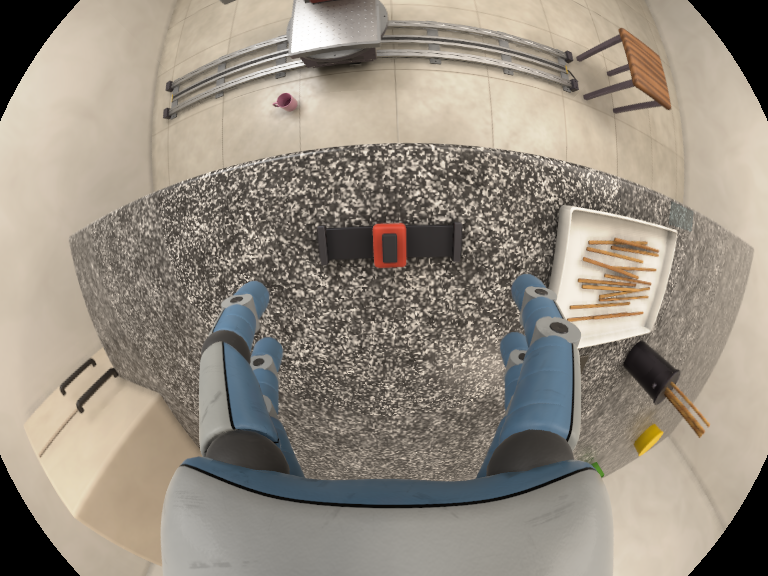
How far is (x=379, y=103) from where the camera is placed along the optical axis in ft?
3.366

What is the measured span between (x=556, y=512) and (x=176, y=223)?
573mm

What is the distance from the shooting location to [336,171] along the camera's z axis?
0.338 metres

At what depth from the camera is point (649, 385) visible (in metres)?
0.357

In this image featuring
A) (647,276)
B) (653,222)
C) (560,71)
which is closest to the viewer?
(653,222)

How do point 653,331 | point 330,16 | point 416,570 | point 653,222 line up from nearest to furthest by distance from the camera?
point 416,570 → point 653,222 → point 653,331 → point 330,16

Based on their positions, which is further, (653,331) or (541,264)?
(653,331)

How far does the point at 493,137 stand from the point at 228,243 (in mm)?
1296

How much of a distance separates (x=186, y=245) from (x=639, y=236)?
94.6 centimetres

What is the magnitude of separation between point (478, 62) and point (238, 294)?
1514mm

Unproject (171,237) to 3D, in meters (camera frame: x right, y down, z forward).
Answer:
(-0.429, -0.102, 0.375)

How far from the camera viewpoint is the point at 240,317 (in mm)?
90

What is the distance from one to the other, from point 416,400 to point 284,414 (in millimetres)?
327

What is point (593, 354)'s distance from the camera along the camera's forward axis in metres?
0.460

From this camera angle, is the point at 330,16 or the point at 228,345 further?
the point at 330,16

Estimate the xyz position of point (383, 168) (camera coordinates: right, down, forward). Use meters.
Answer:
(-0.001, -0.172, 0.336)

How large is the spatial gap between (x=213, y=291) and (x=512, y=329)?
0.582 meters

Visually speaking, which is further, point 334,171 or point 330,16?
point 330,16

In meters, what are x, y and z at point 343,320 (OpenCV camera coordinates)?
(-0.070, 0.056, 0.430)

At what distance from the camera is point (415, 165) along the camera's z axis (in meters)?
0.333

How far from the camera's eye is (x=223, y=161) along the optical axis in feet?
3.691

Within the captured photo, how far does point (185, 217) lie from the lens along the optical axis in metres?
0.361

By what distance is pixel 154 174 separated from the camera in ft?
3.661
